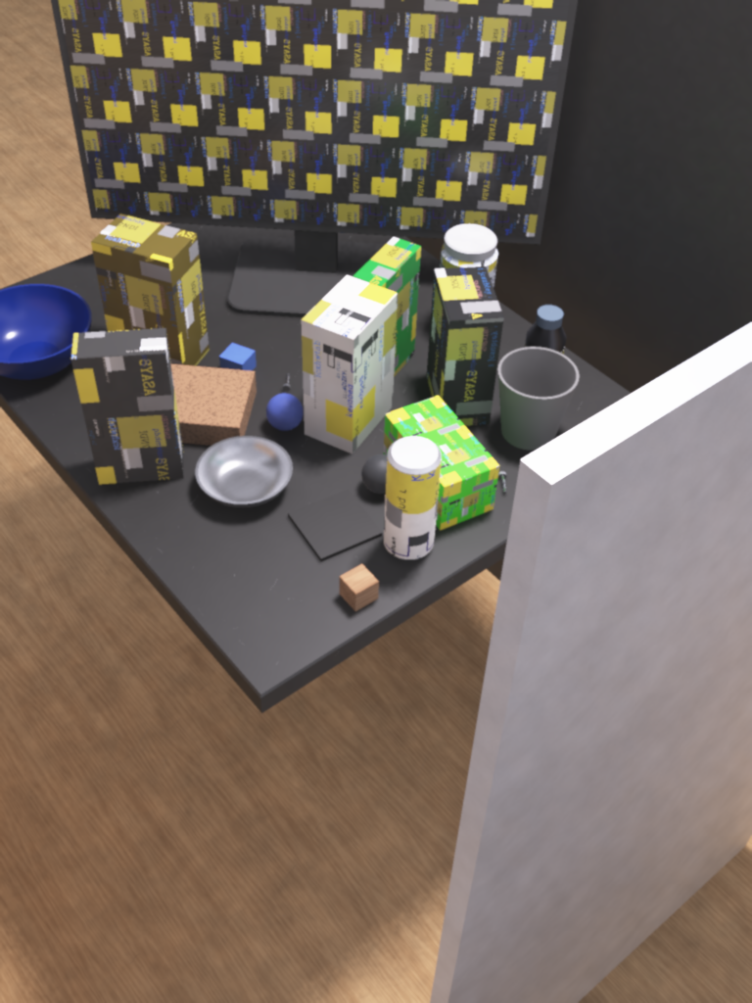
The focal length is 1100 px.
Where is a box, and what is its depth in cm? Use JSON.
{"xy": [129, 405], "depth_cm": 113.9}
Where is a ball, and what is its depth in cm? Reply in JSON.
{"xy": [375, 473], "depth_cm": 118.6}
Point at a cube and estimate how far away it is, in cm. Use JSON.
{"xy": [358, 587], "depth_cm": 108.8}
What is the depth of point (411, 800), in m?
1.642
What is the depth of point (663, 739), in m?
0.907
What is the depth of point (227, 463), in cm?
123.3
